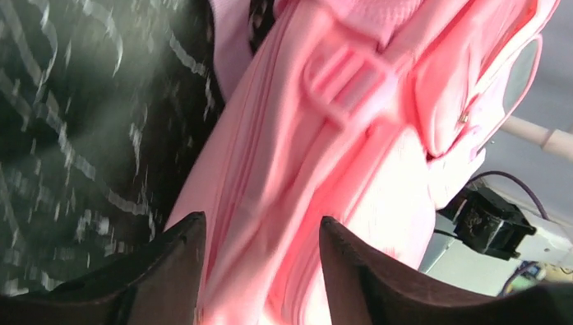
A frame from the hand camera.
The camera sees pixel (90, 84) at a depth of 15.8 centimetres.
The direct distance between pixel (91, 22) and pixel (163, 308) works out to 12.5 centimetres.
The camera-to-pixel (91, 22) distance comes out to 14.8 centimetres.
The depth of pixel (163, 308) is 8.8 centimetres.
